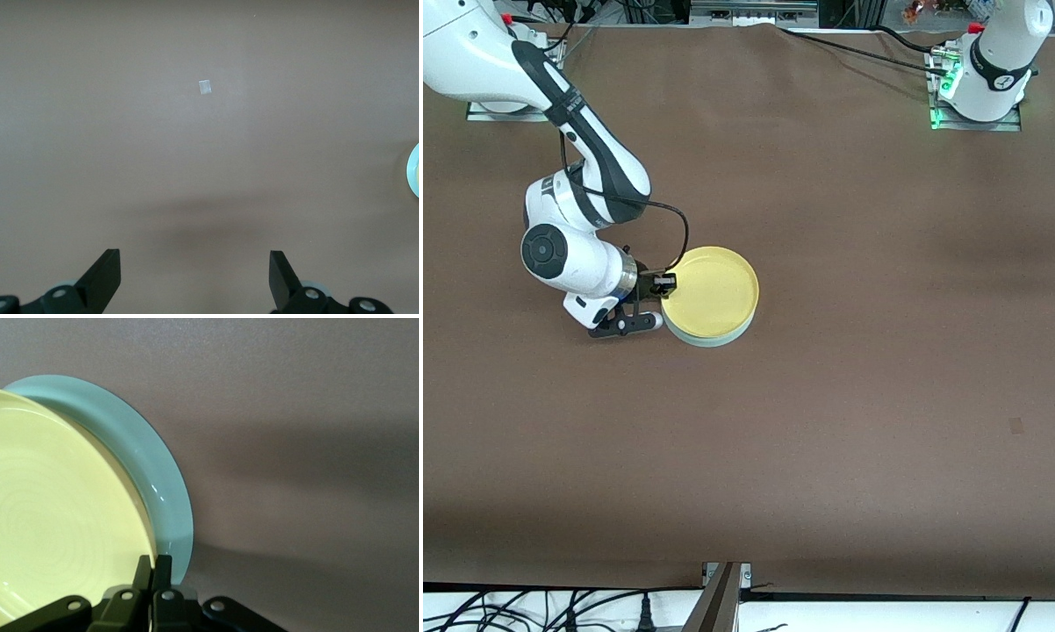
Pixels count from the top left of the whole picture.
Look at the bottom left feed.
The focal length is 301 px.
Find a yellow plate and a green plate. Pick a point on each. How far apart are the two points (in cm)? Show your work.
Yellow plate: pixel (29, 512), depth ≈ 19.5 cm
Green plate: pixel (153, 465), depth ≈ 17.3 cm
Gap across the image ≈ 8.8 cm
Depth gap = 19.5 - 17.3 = 2.2 cm
Straight-line distance = sqrt(gap across the image^2 + depth gap^2) = sqrt(8.8^2 + 2.2^2) = 9.1 cm
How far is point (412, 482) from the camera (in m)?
0.137
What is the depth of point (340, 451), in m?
0.143
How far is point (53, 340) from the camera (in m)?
0.175
